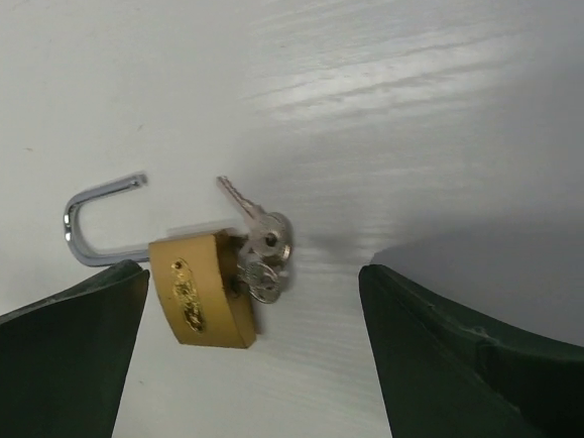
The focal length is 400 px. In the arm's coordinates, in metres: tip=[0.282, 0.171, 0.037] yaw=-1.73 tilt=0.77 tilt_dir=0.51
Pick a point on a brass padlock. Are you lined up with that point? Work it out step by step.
Brass padlock: pixel (208, 275)
Going straight down, the gripper lands at: (284, 251)
Error right in the image ≈ -0.031 m
Error up in the image ≈ -0.014 m
Image right, in the arm's axes = (cos(yaw), sin(yaw)) = (cos(-1.73), sin(-1.73)) = (-0.159, -0.987)
Image up, in the arm's axes = (-sin(yaw), cos(yaw)) = (0.987, -0.159)
Move = error right × image right + error up × image up = -0.031 × (-0.159, -0.987) + (-0.014) × (0.987, -0.159) = (-0.009, 0.033) m
Goal = tip + move = (0.282, 0.171) + (-0.009, 0.033) = (0.273, 0.204) m
Distance to move = √((-0.009)² + 0.033²) = 0.034 m
Lined up (within 0.02 m)? 0.034 ≥ 0.02, so no
